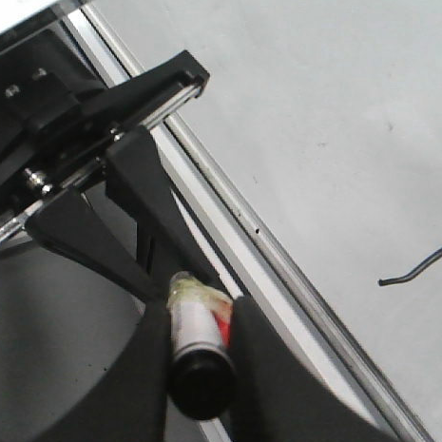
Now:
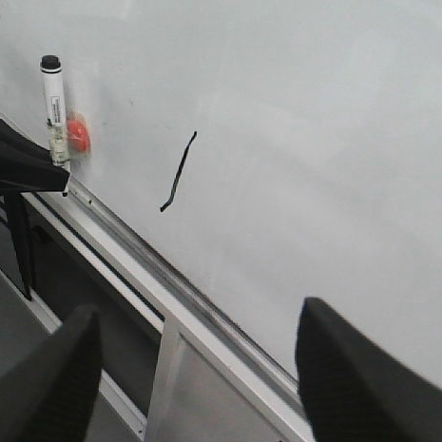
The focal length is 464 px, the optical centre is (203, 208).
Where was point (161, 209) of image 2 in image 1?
[380, 282]
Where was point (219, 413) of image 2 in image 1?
out of view
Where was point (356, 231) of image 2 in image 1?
out of view
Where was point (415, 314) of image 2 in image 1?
out of view
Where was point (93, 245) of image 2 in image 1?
[243, 281]
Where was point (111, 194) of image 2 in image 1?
[296, 234]
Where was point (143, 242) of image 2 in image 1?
[325, 308]
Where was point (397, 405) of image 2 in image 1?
on the gripper
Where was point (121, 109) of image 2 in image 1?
[365, 133]
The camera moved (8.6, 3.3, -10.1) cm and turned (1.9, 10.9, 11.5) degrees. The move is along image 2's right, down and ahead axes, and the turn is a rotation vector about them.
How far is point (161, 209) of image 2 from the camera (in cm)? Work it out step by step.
In image 1: (380, 282)
Lens distortion: small
Corrected for the turn = (380, 282) rotated by (-1.9, -10.9, -11.5) degrees = (298, 267)
Parallax in x = 298 - 161 = 137 px
Pixels from centre = 298 - 203 = 95 px
Depth = (focal length × move right - pixels from centre × move ahead) / parallax = (464 × 8.6 - 95 × (-10.1)) / 137 = (3990.4 - (-959.5)) / 137 = 4949.9 / 137 = 36.1 cm
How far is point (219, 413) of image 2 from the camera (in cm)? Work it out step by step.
In image 1: out of view, so can't triangulate
Depth ≈ 47.6 cm
